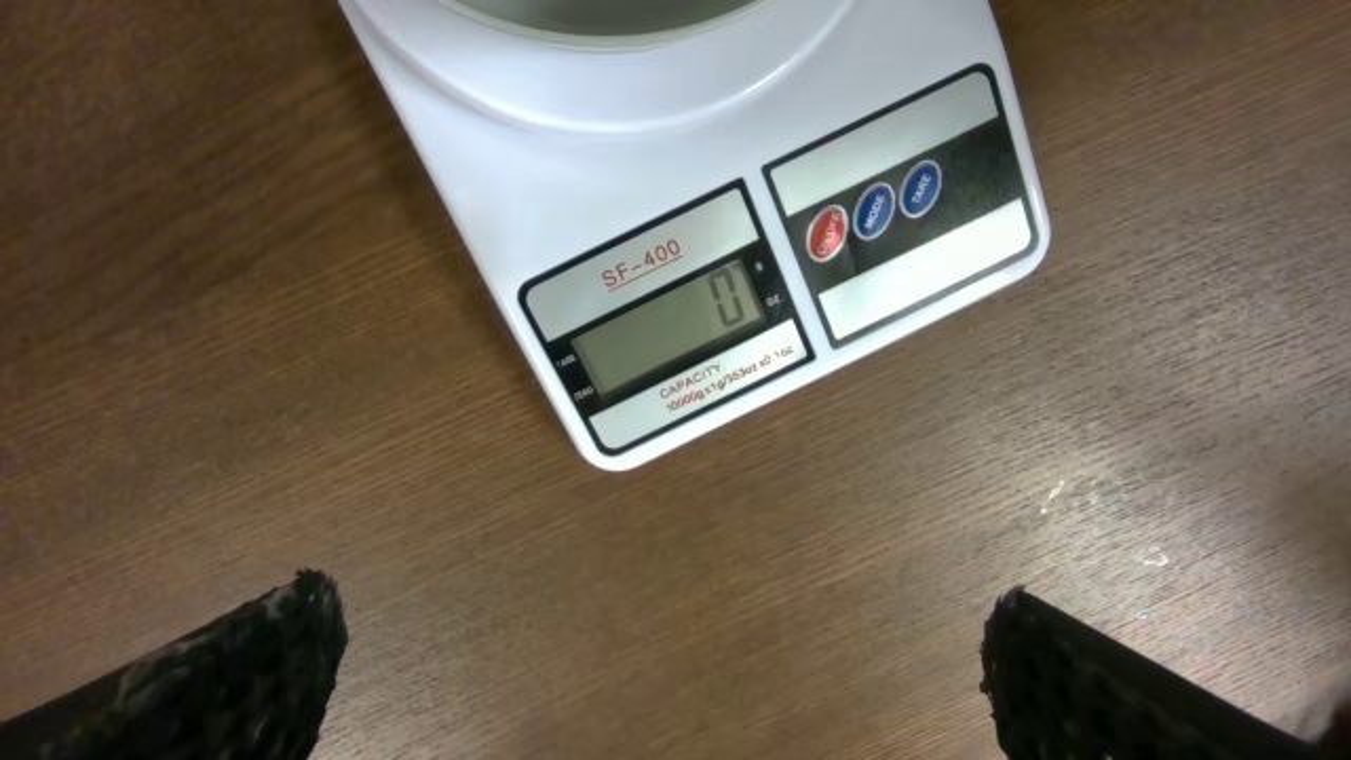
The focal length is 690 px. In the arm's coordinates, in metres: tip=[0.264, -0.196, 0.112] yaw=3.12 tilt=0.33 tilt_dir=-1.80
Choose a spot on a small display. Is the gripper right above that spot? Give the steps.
Small display: at (706, 309)
Going straight down, the gripper lands at: (648, 451)
Gap right in the picture ~ 0.016 m
Gap up in the picture ~ 0.041 m
Picture right, in the arm's axes = (cos(yaw), sin(yaw)) = (cos(3.12), sin(3.12)) = (-1.000, 0.022)
Picture up, in the arm's axes = (-sin(yaw), cos(yaw)) = (-0.022, -1.000)
Move = gap right * picture right + gap up * picture up = 0.016 * (-1.000, 0.022) + 0.041 * (-0.022, -1.000) = (-0.017, -0.041) m
Target = tip + move = (0.264, -0.196) + (-0.017, -0.041) = (0.247, -0.237) m
Length of the move = sqrt((-0.017)**2 + (-0.041)**2) = 0.044 m
Lined up (within 0.02 m)? 0.044 >= 0.02, so no
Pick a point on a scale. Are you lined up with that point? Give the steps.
Scale: at (733, 172)
Going straight down, the gripper lands at: (648, 451)
Gap right in the picture ~ 0.022 m
Gap up in the picture ~ 0.078 m
Picture right, in the arm's axes = (cos(yaw), sin(yaw)) = (cos(3.12), sin(3.12)) = (-1.000, 0.022)
Picture up, in the arm's axes = (-sin(yaw), cos(yaw)) = (-0.022, -1.000)
Move = gap right * picture right + gap up * picture up = 0.022 * (-1.000, 0.022) + 0.078 * (-0.022, -1.000) = (-0.024, -0.078) m
Target = tip + move = (0.264, -0.196) + (-0.024, -0.078) = (0.240, -0.274) m
Length of the move = sqrt((-0.024)**2 + (-0.078)**2) = 0.082 m
Lined up (within 0.02 m)? 0.082 >= 0.02, so no
